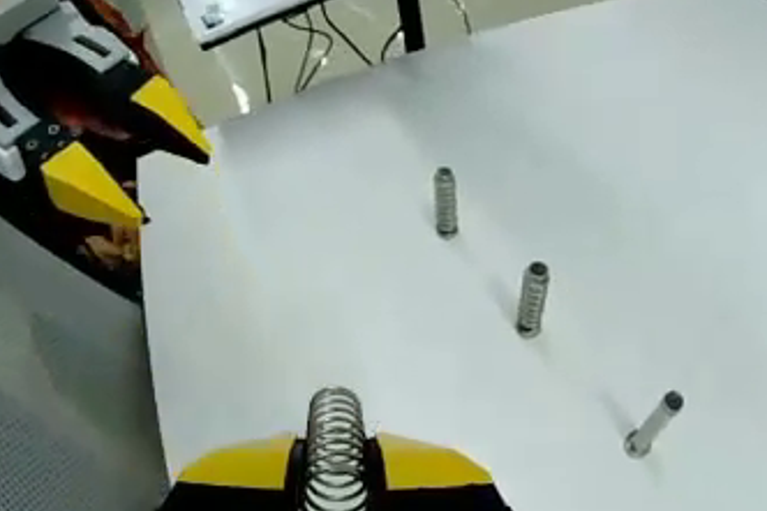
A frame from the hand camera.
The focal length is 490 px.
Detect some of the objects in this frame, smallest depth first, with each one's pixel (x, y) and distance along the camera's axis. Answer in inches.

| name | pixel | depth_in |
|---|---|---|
| metal bolt | [638, 442] | 8.0 |
| metal bolt | [537, 276] | 9.7 |
| metal bolt | [444, 181] | 12.8 |

